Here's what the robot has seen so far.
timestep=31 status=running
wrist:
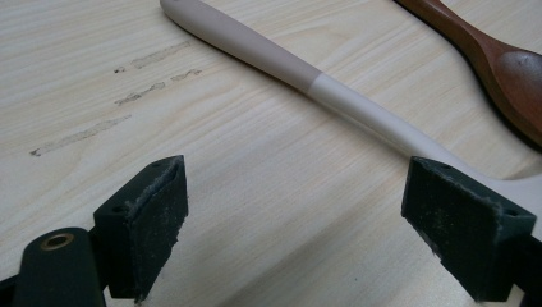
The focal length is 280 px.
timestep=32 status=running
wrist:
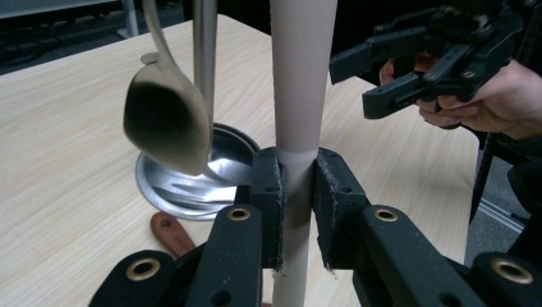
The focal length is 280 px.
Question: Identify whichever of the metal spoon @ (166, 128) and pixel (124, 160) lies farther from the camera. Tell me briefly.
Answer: Between the metal spoon @ (166, 128) and pixel (124, 160), the one lying at greater depth is pixel (124, 160).

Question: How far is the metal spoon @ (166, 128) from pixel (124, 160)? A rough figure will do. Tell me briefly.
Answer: The vector from the metal spoon @ (166, 128) to pixel (124, 160) has a length of 14 centimeters.

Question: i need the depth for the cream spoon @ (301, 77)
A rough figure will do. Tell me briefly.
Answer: The distance from the camera to the cream spoon @ (301, 77) is 8 centimeters.

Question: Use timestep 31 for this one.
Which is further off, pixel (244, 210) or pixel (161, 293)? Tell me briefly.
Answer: Between pixel (244, 210) and pixel (161, 293), the object deeper in the scene is pixel (244, 210).

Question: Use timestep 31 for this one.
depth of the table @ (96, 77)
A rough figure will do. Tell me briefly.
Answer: The distance between the lens and the table @ (96, 77) is 16 centimeters.

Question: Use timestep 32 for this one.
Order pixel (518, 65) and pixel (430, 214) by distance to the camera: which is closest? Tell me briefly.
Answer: Between pixel (518, 65) and pixel (430, 214), the one more in the foreground is pixel (518, 65).

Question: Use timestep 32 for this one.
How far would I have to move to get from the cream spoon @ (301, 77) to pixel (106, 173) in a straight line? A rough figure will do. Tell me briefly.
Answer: Measured point to point, the cream spoon @ (301, 77) and pixel (106, 173) are 29 centimeters apart.

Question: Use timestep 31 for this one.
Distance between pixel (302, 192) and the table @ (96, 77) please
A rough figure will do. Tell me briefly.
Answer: A string stretched from pixel (302, 192) to the table @ (96, 77) would measure 14 centimeters.

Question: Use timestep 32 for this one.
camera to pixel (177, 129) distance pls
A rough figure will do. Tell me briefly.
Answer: The estimated depth of pixel (177, 129) from the camera is 20 centimeters.

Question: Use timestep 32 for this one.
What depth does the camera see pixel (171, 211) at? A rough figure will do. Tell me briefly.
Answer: The estimated depth of pixel (171, 211) from the camera is 28 centimeters.

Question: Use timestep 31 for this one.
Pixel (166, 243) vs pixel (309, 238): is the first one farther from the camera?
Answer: no

